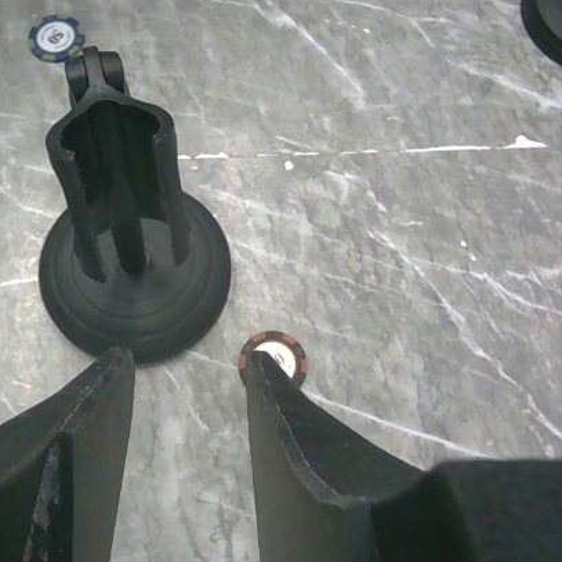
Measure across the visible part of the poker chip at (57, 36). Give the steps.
Physical span ~ 3.8 cm
Edges: (31, 50), (79, 26)
Apparent span = sqrt((79 - 31)**2 + (50 - 26)**2) = 54 px
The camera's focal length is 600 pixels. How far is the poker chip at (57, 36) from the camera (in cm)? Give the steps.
Depth = focal length * physical span / apparent span = 600 * 3.8 / 54 = 42.2 cm
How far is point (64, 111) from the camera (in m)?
0.407
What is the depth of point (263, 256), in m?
0.374
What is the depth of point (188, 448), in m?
0.335
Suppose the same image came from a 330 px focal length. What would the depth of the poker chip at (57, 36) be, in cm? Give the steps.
Depth = focal length * physical span / apparent span = 330 * 3.8 / 54 = 23.2 cm
